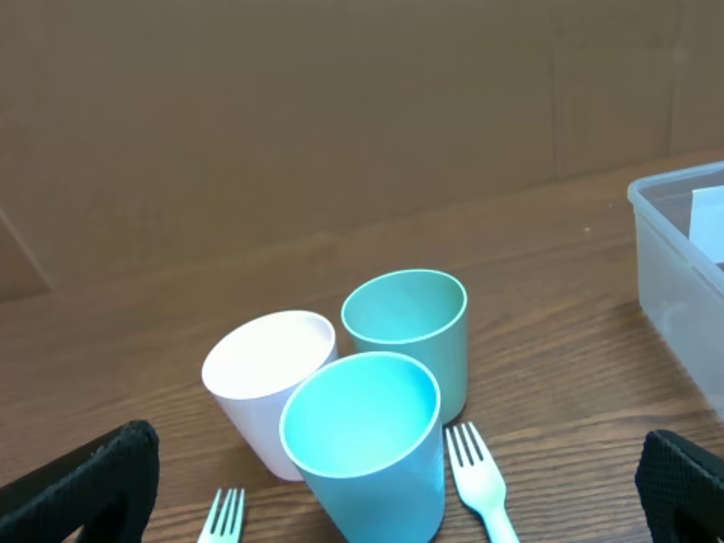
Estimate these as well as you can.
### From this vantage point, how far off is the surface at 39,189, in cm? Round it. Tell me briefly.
Roughly 59 centimeters from the viewpoint.

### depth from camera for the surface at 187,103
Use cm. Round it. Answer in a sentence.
I'd say 54 centimeters.

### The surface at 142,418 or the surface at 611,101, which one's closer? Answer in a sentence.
It looks like the surface at 142,418 is nearer.

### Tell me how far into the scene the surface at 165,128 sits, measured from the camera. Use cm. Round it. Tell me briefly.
56 centimeters, roughly.

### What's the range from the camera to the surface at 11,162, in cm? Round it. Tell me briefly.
Close to 57 centimeters.

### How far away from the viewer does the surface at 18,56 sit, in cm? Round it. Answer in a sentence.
The camera is 52 centimeters from the surface at 18,56.

